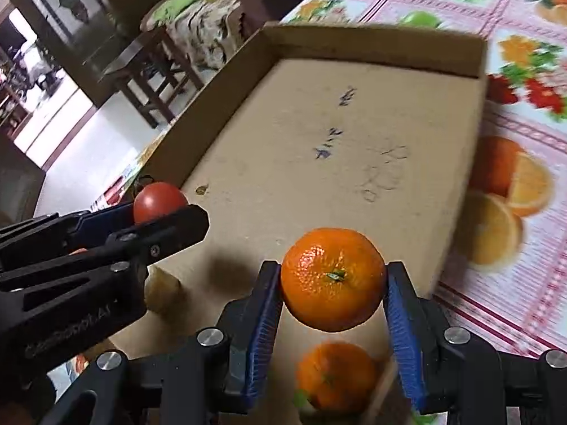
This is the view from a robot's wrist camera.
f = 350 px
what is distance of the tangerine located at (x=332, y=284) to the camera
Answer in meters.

Estimated at 0.104 m.

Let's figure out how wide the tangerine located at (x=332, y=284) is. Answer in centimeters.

About 3.4 cm, judging by the image.

